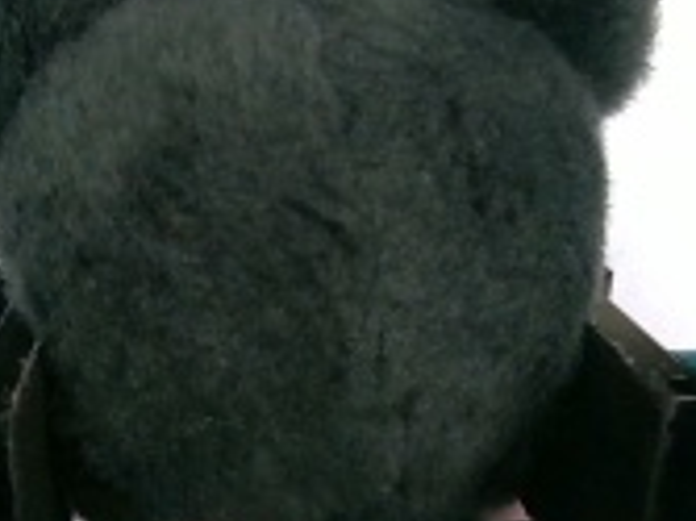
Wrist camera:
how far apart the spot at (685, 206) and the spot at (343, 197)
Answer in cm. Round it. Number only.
22
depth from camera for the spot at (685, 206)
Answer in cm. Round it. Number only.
27
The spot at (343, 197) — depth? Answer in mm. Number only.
61
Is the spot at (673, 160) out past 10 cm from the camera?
yes
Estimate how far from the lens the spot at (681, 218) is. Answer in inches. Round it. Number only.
10
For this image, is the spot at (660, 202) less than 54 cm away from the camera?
yes
